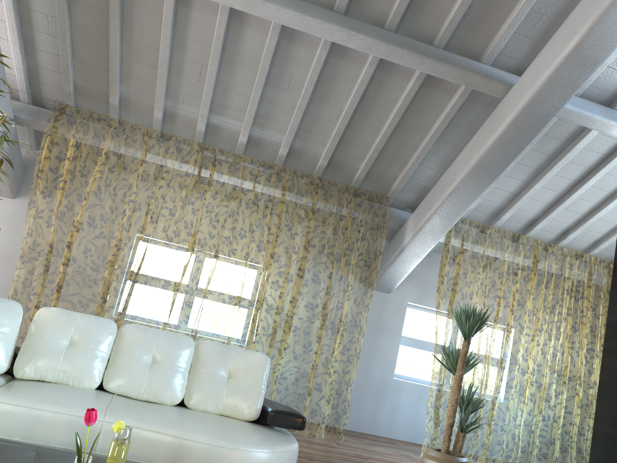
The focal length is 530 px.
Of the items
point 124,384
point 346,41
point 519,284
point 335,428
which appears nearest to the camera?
point 124,384

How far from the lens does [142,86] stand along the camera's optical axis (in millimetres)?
5030

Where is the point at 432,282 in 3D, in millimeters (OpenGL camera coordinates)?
(1550, -634, -6656)

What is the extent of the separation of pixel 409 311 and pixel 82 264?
704 cm

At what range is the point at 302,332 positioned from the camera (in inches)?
431

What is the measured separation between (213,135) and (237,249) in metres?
5.85

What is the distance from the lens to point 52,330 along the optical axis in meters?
3.10

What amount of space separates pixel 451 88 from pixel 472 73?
0.45 meters

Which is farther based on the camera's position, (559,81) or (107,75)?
(107,75)

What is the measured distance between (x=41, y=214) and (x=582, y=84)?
10.3 metres

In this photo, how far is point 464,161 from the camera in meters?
4.76

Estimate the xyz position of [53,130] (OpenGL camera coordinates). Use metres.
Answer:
(-7.84, 3.10, -16.41)

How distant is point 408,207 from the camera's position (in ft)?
19.8

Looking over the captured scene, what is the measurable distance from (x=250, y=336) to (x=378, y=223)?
521cm

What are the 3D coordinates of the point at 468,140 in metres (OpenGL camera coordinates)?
(1.54, 0.88, -5.16)

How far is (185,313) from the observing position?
10.8 metres

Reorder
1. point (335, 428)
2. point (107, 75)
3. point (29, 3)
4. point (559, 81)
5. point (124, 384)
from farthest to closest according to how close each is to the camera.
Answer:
1. point (335, 428)
2. point (107, 75)
3. point (29, 3)
4. point (559, 81)
5. point (124, 384)

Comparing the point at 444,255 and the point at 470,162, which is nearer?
the point at 470,162

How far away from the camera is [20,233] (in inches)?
224

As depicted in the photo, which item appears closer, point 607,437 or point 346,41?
point 346,41

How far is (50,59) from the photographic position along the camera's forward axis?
4.89 metres

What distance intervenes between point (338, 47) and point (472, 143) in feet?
4.69

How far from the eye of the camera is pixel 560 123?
4883mm
